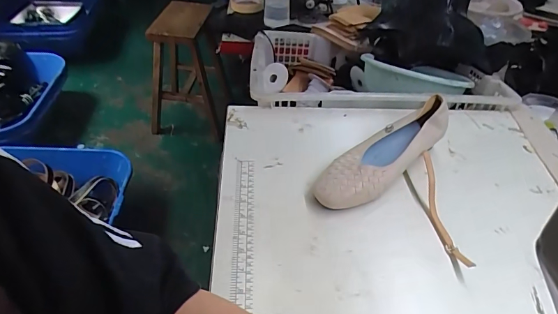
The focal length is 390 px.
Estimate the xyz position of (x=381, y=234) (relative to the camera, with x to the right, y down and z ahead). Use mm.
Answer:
(127, 95, 478)

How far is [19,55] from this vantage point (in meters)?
1.542

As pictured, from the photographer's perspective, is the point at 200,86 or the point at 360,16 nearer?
the point at 360,16

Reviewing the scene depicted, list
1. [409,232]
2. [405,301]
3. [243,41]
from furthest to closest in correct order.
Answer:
[243,41]
[409,232]
[405,301]

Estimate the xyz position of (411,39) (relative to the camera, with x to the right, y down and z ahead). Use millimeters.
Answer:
(262, -233, 771)

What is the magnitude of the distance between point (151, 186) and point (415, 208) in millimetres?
1237

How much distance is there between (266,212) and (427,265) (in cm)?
20.2

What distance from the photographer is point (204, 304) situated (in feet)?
0.998

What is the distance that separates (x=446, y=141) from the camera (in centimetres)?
59.3

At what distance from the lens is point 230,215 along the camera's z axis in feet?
1.619

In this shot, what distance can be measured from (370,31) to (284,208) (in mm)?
479

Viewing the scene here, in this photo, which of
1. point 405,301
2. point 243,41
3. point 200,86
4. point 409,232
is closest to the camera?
point 405,301

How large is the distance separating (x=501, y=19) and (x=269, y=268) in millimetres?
881

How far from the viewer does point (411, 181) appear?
540 millimetres

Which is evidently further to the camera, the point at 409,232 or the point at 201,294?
the point at 409,232

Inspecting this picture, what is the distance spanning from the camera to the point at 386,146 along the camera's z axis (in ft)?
1.829

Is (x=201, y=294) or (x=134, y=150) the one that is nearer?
(x=201, y=294)

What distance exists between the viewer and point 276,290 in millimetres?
428

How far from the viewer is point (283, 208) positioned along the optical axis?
0.505 meters

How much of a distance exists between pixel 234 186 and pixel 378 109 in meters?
0.291

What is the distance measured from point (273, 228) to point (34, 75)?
1533mm

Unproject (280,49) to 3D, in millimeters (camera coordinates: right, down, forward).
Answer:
(2, -247, 889)

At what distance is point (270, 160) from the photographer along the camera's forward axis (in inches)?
22.12
